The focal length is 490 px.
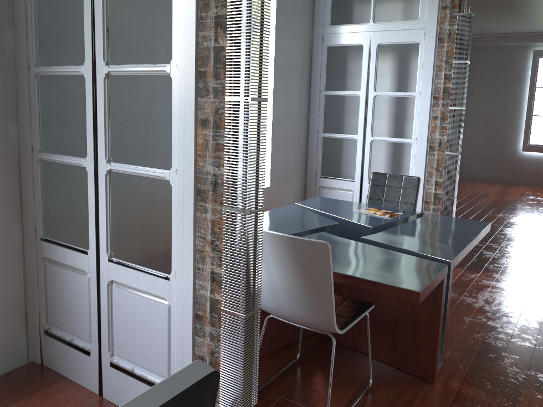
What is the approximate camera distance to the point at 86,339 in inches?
99.1

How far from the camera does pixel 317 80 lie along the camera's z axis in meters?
4.98

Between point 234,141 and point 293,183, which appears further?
point 293,183

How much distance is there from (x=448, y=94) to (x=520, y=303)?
5.99ft

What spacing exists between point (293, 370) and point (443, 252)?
109cm

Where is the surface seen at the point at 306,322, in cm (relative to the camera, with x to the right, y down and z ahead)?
(16, 54, 226)

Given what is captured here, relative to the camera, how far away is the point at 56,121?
2410mm

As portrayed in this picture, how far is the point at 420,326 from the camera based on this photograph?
8.91 ft

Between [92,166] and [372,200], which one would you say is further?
[372,200]

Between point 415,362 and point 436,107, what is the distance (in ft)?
8.09

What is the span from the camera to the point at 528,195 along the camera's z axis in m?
8.79

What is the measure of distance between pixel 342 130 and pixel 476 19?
4593mm

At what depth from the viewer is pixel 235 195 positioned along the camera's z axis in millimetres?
1767

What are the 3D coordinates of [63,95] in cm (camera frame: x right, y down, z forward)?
(-100, -52, 235)

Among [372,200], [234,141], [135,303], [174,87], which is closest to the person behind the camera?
[234,141]

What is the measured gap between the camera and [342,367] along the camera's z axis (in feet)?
9.32

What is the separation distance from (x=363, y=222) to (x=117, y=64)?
6.75 feet

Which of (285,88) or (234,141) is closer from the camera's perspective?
(234,141)

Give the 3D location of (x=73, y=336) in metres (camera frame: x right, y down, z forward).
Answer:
(-1.03, 0.69, 2.59)

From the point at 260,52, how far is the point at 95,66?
2.96ft

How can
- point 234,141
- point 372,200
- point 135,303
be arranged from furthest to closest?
point 372,200 → point 135,303 → point 234,141

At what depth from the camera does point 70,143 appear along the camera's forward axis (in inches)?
93.4

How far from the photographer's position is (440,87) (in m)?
4.32
